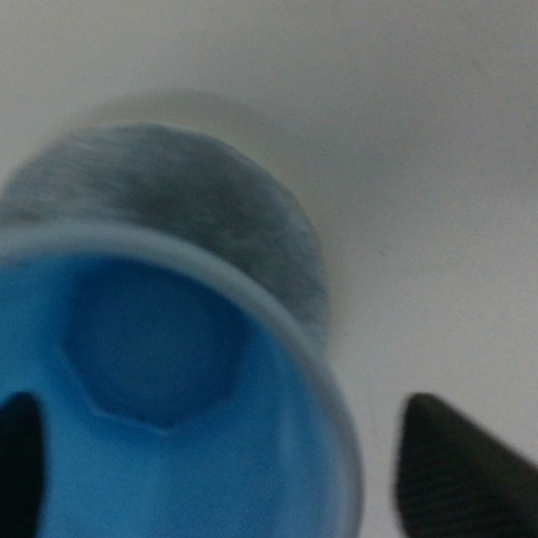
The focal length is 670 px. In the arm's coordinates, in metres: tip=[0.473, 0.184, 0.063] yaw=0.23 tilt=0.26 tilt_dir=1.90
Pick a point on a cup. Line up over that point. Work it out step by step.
Cup: pixel (151, 359)
Spot straight below the gripper: (209, 385)
Offset right in the image ~ -0.014 m
Offset up in the image ~ 0.005 m
Image right, in the arm's axes = (cos(yaw), sin(yaw)) = (cos(0.23), sin(0.23)) = (0.974, 0.228)
Image up, in the arm's axes = (-sin(yaw), cos(yaw)) = (-0.228, 0.974)
Move = offset right * image right + offset up * image up = -0.014 * (0.974, 0.228) + 0.005 * (-0.228, 0.974) = (-0.015, 0.002) m
Target = tip + move = (0.473, 0.184) + (-0.015, 0.002) = (0.458, 0.186) m
Length of the move = sqrt((-0.015)**2 + 0.002**2) = 0.015 m
Lined up to begin with (within 0.02 m)? 0.015 < 0.02, so yes
